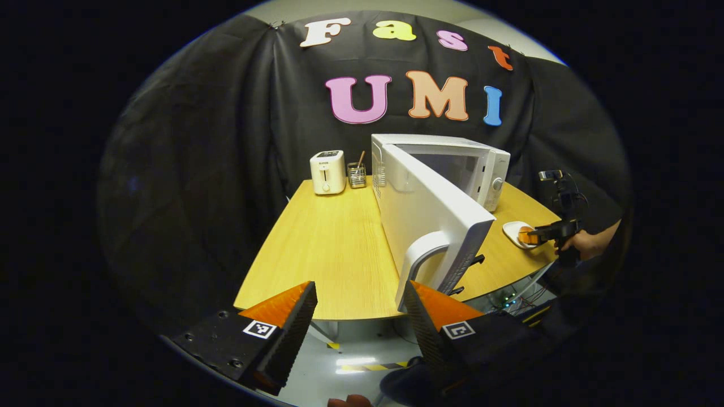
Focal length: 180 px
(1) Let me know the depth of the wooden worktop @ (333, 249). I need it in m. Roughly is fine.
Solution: 0.42 meters
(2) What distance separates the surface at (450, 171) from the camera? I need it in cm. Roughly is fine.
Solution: 55 centimeters
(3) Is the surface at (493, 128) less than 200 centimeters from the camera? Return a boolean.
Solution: True
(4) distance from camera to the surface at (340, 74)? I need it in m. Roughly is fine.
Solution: 0.62 meters
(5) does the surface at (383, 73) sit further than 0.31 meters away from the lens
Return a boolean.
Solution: True
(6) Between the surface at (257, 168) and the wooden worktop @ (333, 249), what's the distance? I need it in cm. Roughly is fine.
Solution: 58 centimeters
